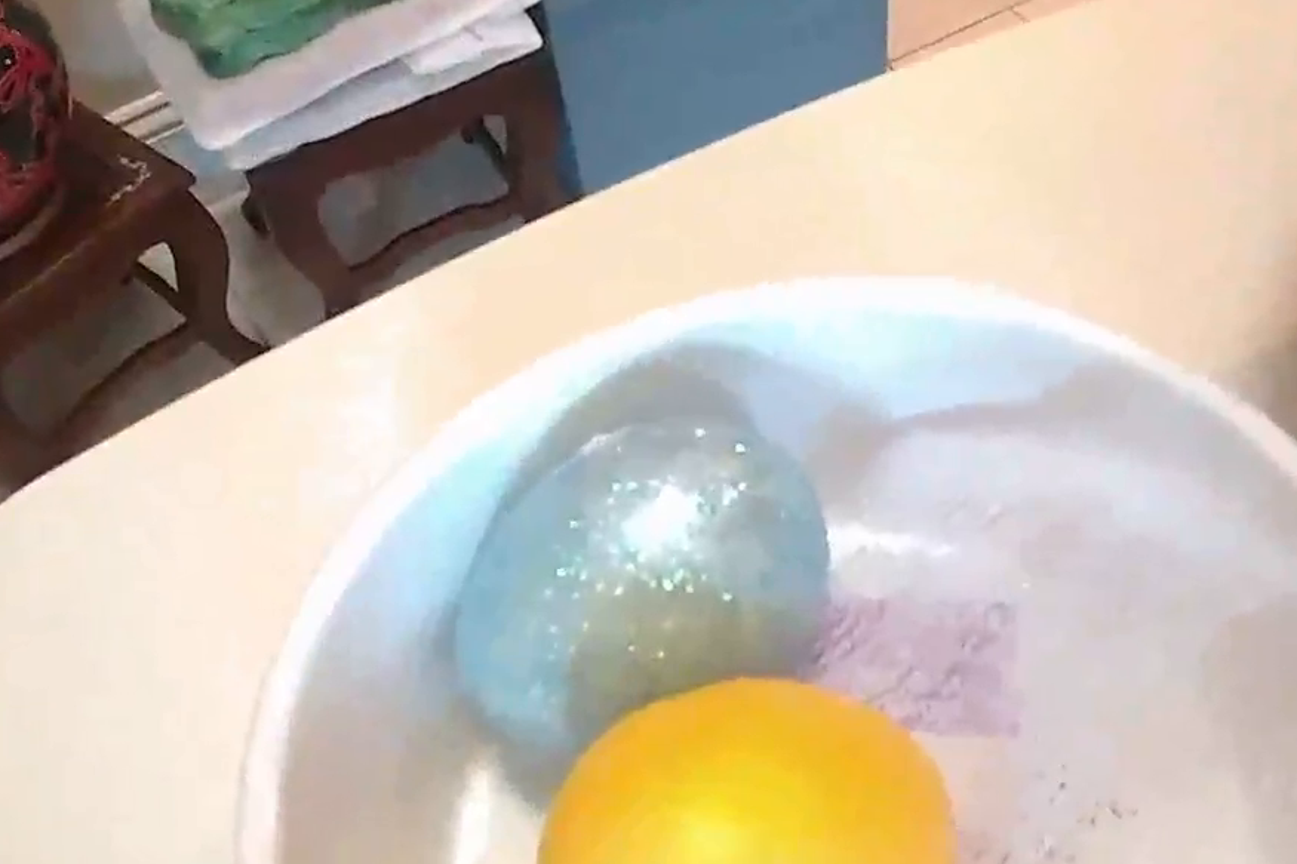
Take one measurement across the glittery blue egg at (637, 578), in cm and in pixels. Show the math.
Actual span ~ 5.1 cm
Edges: (453, 653), (820, 505)
Span in the image = sqrt((820 - 453)**2 + (653 - 505)**2) = 396 px
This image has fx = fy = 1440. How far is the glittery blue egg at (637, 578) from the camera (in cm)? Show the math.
Depth = focal length * actual span / span in the image = 1440 * 5.1 / 396 = 18.5 cm
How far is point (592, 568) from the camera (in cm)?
18.2
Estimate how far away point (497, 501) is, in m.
0.190
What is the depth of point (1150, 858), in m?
0.187
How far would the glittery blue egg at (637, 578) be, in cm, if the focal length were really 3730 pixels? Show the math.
Depth = focal length * actual span / span in the image = 3730 * 5.1 / 396 = 48.0 cm
